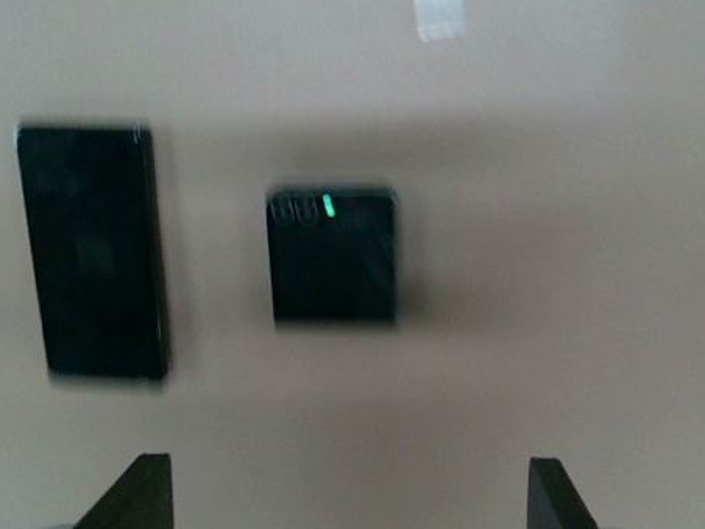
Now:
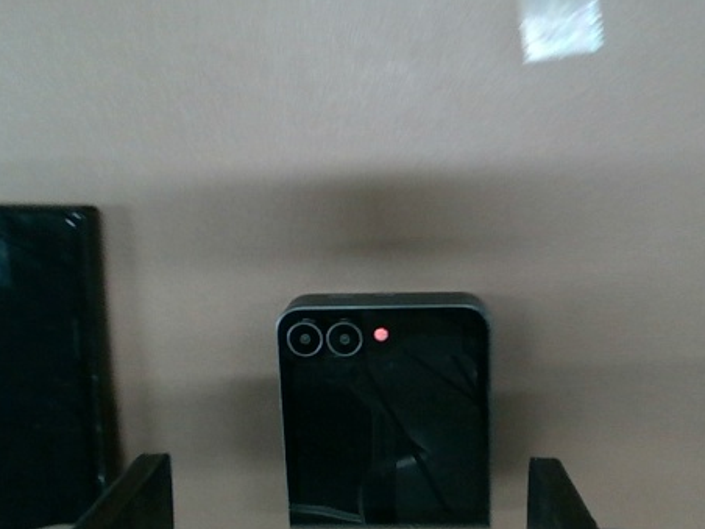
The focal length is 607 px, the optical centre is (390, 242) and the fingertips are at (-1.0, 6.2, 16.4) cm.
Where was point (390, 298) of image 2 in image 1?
[336, 186]
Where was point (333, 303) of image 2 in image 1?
[300, 189]
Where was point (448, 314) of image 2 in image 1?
[372, 201]
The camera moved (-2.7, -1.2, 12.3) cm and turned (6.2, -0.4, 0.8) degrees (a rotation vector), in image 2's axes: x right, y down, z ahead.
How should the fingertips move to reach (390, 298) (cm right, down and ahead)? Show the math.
Match in image 1: (336, 186)
Lens distortion: small
Corrected for the turn = (336, 186) rotated by (-6.2, 0.4, -0.8) degrees = (340, 253)
Parallax in x = 340 - 390 = -50 px
Pixels from centre = 340 - 390 = -50 px
Depth = (focal length · move right - pixels from centre · move ahead) / parallax = (607 · (-2.7) - (-50) · 12.3) / (-50) = (-1638.9 - (-615)) / (-50) = -1023.9 / (-50) = 20.5 cm
Right of the camera = (x - centre x) · depth / focal length = (390 - 390) · 20.5 / 607 = 0.0 cm
Down from the camera = (y - centre y) · depth / focal length = (298 - 242) · 20.5 / 607 = 1.9 cm
Offset = (right, down, depth) - fingertips = (0.0, 1.9, 20.5) - (-1.0, 6.2, 16.4) = (1.0, -4.3, 4.1) cm
Would the fingertips close on that exact spot? no
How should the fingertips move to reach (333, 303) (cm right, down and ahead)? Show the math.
Match in image 1: (300, 189)
Lens distortion: small
Corrected for the turn = (300, 189) rotated by (-6.2, 0.4, -0.8) degrees = (304, 256)
Parallax in y = 256 - 303 = -47 px
Pixels from centre = 256 - 242 = 14 px
Depth = (focal length · move down - pixels from centre · move ahead) / parallax = (607 · (-1.2) - 14 · 12.3) / (-47) = (-728.4 - 172.2) / (-47) = -900.6 / (-47) = 19.2 cm
Right of the camera = (x - centre x) · depth / focal length = (333 - 390) · 19.2 / 607 = -1.8 cm
Down from the camera = (y - centre y) · depth / focal length = (303 - 242) · 19.2 / 607 = 1.9 cm
Offset = (right, down, depth) - fingertips = (-1.8, 1.9, 19.2) - (-1.0, 6.2, 16.4) = (-0.8, -4.3, 2.8) cm
Would the fingertips close on that exact spot? no
